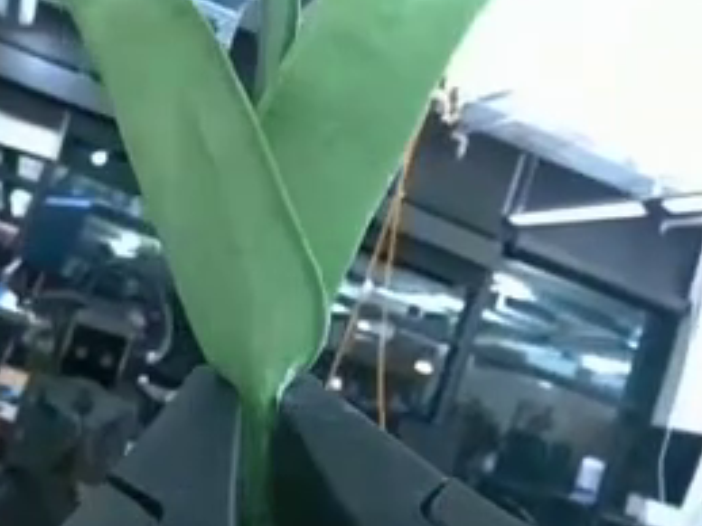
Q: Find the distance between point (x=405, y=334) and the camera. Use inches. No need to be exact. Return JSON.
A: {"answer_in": 183}
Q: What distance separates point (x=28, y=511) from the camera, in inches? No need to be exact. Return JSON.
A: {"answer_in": 26}
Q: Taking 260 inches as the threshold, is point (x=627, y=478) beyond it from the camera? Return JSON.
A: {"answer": false}
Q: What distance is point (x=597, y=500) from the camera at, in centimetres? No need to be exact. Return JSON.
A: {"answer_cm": 427}
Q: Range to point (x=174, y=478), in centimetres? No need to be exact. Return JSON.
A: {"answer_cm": 7}
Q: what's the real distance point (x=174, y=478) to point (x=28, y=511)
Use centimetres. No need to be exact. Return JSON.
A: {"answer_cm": 65}
